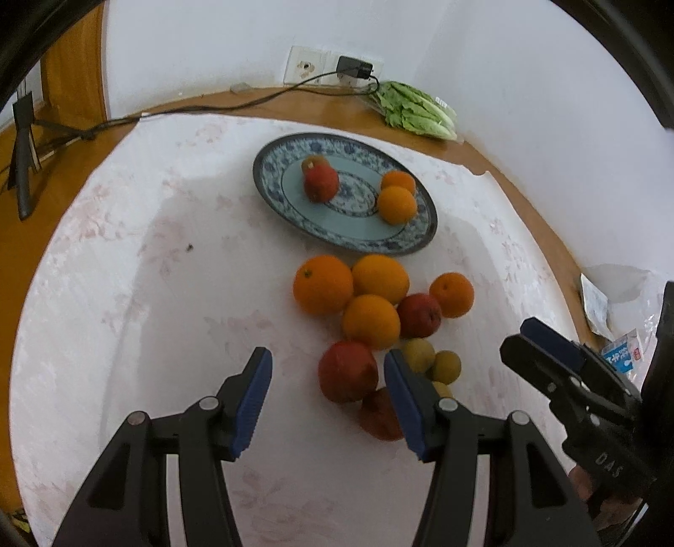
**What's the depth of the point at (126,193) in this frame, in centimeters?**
16.6 centimeters

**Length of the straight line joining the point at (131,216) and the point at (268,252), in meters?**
0.119 meters

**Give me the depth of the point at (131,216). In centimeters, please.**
15.7 centimeters

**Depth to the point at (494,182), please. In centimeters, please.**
38.1 centimeters

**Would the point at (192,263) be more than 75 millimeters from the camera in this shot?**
yes

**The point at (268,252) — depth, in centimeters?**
17.6 centimeters

